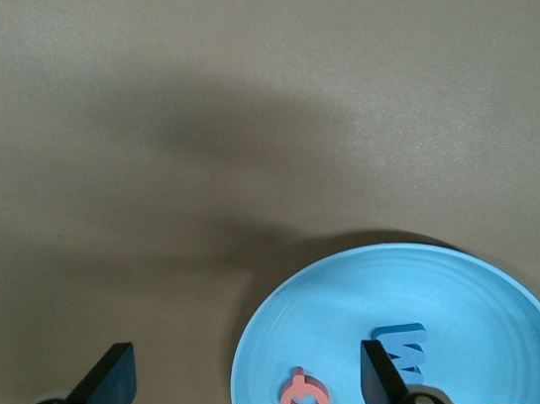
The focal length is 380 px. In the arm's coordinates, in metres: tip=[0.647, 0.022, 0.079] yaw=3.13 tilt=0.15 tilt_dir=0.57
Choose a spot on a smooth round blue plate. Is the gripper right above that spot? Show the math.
Smooth round blue plate: at (494, 349)
Going straight down, the gripper lands at: (271, 275)
Offset right in the picture ≈ 0.138 m
Offset up in the picture ≈ -0.042 m
Picture right, in the arm's axes = (cos(yaw), sin(yaw)) = (cos(3.13), sin(3.13)) = (-1.000, 0.012)
Picture up, in the arm's axes = (-sin(yaw), cos(yaw)) = (-0.012, -1.000)
Move = offset right × picture right + offset up × picture up = 0.138 × (-1.000, 0.012) + (-0.042) × (-0.012, -1.000) = (-0.137, 0.044) m
New position = tip + move = (0.647, 0.022) + (-0.137, 0.044) = (0.510, 0.066) m
Length of the move = √((-0.137)² + 0.044²) = 0.144 m
Lined up (within 0.02 m)? 0.144 ≥ 0.02, so no
